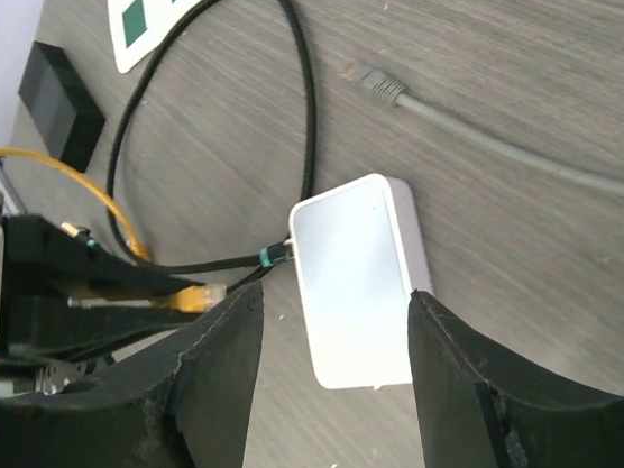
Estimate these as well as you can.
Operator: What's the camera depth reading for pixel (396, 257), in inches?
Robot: 9.2 in
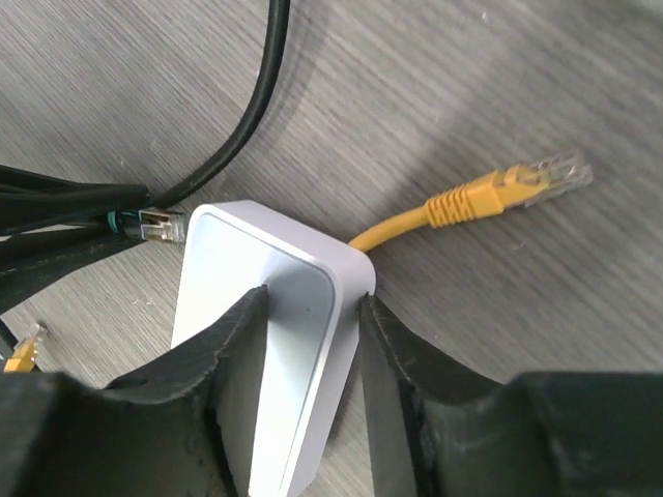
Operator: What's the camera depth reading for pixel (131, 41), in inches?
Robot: 7.2 in
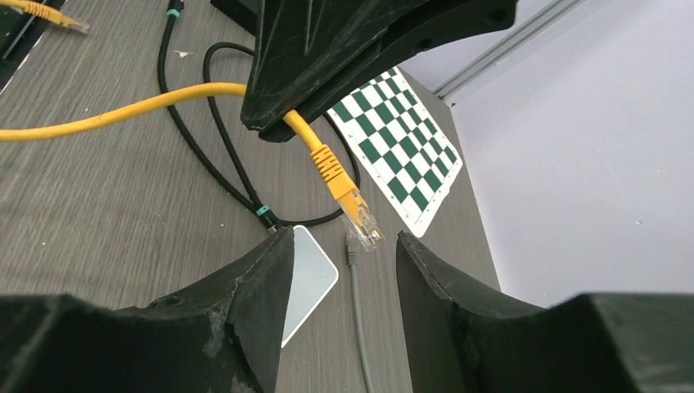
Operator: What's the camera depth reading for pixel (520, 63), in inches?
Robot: 31.1 in
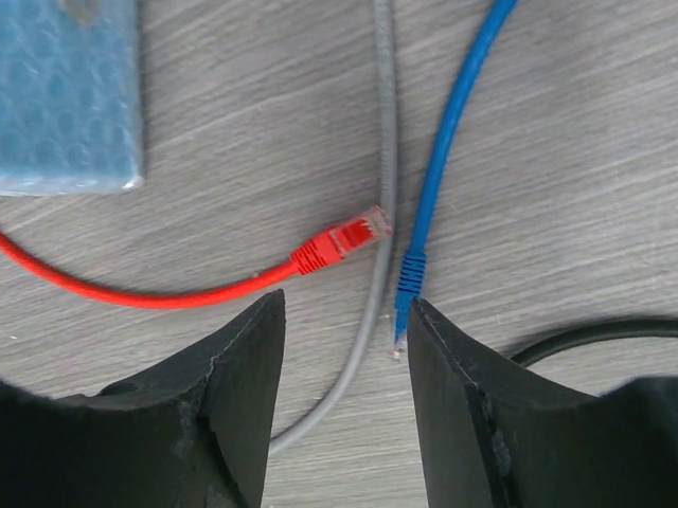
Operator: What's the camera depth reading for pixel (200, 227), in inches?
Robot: 8.0 in
